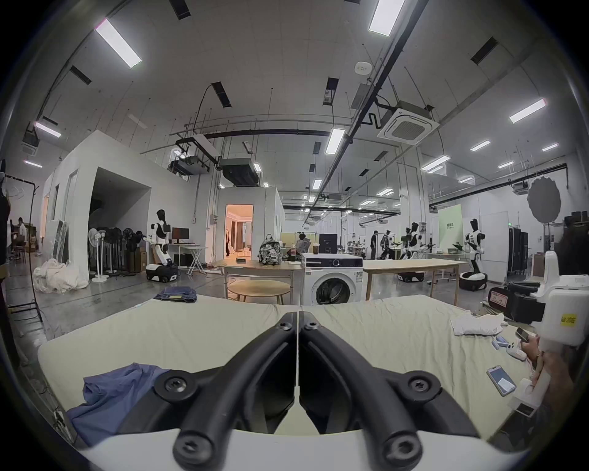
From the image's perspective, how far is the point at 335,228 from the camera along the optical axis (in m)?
8.428

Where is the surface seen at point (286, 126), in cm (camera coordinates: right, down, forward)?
(-28.2, -393.2, 549.0)

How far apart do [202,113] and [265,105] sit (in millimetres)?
2321

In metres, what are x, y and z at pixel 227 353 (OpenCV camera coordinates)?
(-0.248, 0.429, 0.518)

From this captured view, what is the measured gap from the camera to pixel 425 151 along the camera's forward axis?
582.0cm

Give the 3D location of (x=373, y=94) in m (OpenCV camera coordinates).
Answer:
(1.430, -2.565, 2.272)

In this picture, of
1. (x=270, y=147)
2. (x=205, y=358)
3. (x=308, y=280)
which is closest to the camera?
(x=205, y=358)

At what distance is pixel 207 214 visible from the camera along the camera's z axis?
5.860 m

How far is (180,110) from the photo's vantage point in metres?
4.132

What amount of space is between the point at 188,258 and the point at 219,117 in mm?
5025

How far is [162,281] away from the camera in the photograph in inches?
115.18

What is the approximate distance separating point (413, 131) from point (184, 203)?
23.219 feet

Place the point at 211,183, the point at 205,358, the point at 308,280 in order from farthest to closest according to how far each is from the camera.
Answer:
1. the point at 211,183
2. the point at 308,280
3. the point at 205,358

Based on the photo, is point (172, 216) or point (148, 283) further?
point (172, 216)

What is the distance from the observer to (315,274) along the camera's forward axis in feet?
5.379

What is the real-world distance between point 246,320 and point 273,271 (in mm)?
911

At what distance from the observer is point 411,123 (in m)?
2.426

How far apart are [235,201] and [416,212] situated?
23.973ft

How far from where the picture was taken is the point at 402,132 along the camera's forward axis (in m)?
2.782

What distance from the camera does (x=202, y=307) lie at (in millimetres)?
895

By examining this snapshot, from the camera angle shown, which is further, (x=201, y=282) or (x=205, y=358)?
(x=201, y=282)

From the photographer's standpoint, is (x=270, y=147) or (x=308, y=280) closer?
(x=308, y=280)

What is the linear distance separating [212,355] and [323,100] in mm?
6070
